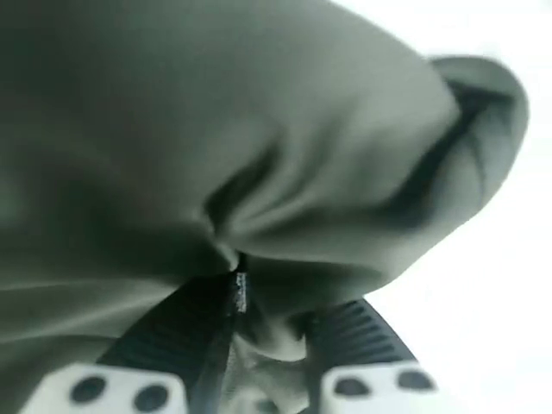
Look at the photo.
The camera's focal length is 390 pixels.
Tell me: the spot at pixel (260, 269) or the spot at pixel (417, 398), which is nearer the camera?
spot at pixel (417, 398)

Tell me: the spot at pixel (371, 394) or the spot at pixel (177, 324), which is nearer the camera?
spot at pixel (371, 394)

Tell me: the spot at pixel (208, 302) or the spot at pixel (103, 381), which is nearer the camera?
spot at pixel (103, 381)

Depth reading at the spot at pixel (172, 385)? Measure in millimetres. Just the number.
72

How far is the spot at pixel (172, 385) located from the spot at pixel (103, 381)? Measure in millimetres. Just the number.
13

